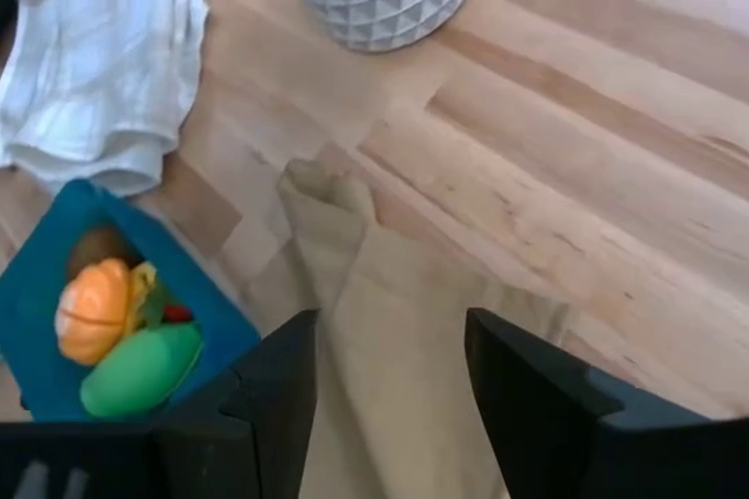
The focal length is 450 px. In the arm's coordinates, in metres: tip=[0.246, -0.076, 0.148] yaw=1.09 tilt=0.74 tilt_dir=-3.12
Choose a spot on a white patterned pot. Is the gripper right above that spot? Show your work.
White patterned pot: pixel (372, 25)
Going straight down, the gripper lands at: (491, 354)
Offset right in the image: about -0.052 m
Offset up in the image: about 0.204 m
Image right, in the arm's axes = (cos(yaw), sin(yaw)) = (cos(1.09), sin(1.09)) = (0.462, 0.887)
Image up, in the arm's axes = (-sin(yaw), cos(yaw)) = (-0.887, 0.462)
Move = offset right * image right + offset up * image up = -0.052 * (0.462, 0.887) + 0.204 * (-0.887, 0.462) = (-0.205, 0.048) m
New position = tip + move = (0.246, -0.076) + (-0.205, 0.048) = (0.041, -0.028) m
Distance to move = sqrt((-0.205)^2 + 0.048^2) = 0.211 m
Lined up (within 0.02 m)? 0.211 >= 0.02, so no
